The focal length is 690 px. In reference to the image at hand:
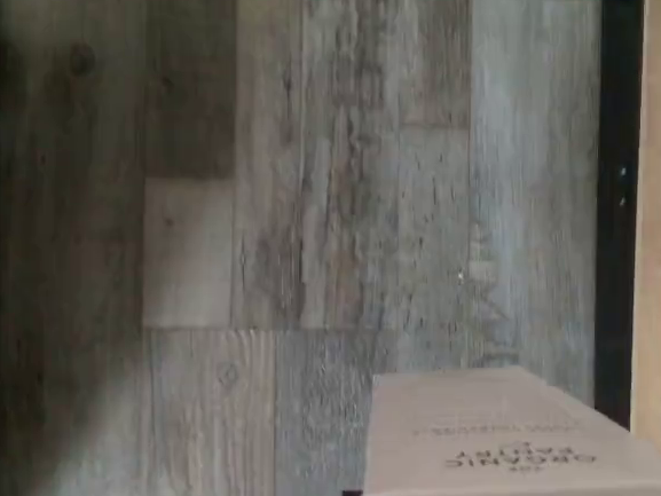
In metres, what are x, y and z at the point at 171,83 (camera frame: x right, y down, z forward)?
(-0.115, -0.119, 0.506)

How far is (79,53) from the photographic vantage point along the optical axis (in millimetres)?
505

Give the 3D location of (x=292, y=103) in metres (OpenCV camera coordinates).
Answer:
(-0.028, -0.106, 0.508)

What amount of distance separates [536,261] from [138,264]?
29.2 centimetres

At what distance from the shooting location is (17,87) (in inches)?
19.83

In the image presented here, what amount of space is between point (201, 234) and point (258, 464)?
0.563 ft

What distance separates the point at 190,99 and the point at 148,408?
0.23 m

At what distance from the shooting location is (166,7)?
1.663ft

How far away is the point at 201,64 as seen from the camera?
507 mm

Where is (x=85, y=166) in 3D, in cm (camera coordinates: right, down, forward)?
(-17.5, -5.8, 50.4)

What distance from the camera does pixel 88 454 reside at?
500 mm

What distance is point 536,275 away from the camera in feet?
1.68

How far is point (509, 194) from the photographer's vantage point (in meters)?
0.51

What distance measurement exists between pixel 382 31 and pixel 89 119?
0.22 m

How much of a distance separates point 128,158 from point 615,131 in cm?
34.6

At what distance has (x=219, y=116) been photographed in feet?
1.66

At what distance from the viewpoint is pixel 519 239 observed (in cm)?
51.1

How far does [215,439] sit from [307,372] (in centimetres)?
8.1
